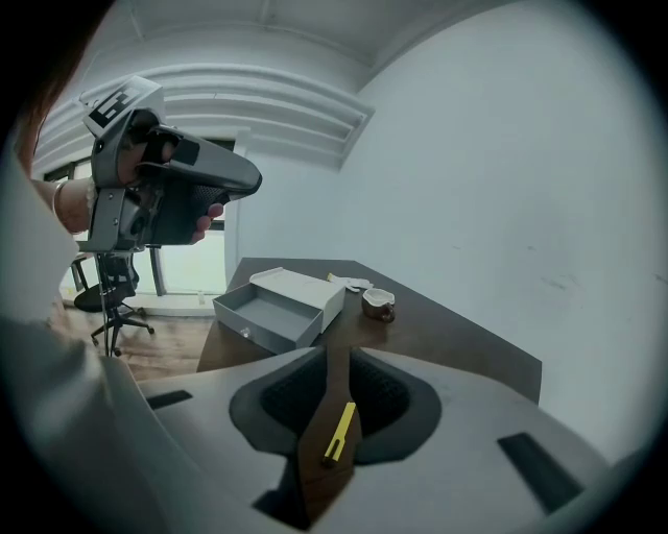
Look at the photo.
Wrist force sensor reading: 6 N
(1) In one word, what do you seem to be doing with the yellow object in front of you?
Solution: Grasping
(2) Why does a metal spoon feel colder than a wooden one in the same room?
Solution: Metal conducts heat away from your hand faster than wood does.
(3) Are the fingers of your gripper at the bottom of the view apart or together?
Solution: Apart, so it's open
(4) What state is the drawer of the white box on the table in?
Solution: Pulled open
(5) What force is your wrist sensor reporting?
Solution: 6 N
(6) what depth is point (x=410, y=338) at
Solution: 38.0 cm
